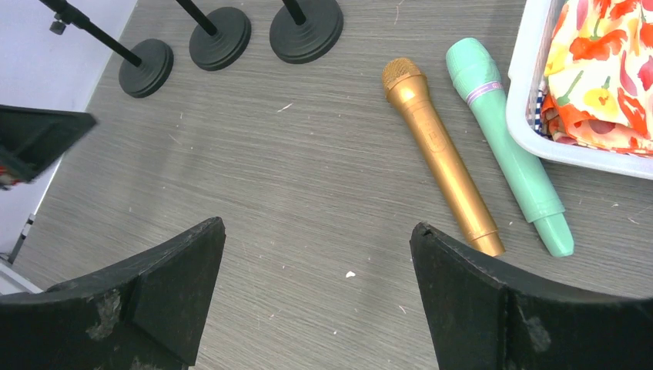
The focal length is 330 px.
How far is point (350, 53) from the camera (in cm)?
44.6
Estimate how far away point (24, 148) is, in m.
0.279
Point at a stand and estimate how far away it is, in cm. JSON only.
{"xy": [309, 21], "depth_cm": 46.3}
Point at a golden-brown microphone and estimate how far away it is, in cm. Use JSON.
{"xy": [402, 77], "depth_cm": 35.7}
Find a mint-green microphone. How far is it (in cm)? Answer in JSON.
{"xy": [474, 73], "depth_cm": 33.6}
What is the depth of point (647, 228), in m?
0.286
